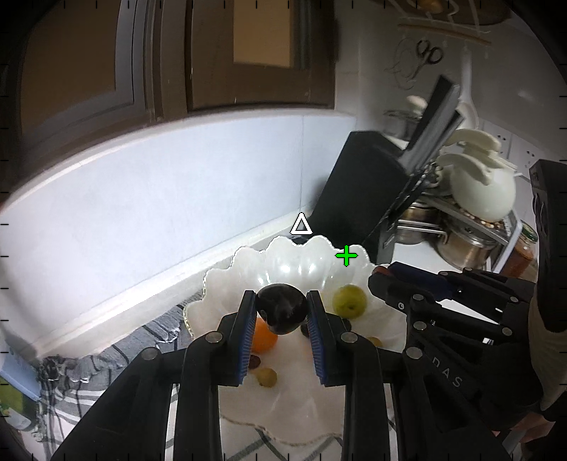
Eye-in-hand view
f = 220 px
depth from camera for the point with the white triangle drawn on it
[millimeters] 435 mm
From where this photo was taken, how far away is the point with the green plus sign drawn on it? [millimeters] 323 mm
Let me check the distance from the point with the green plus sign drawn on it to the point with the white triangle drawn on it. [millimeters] 139 mm
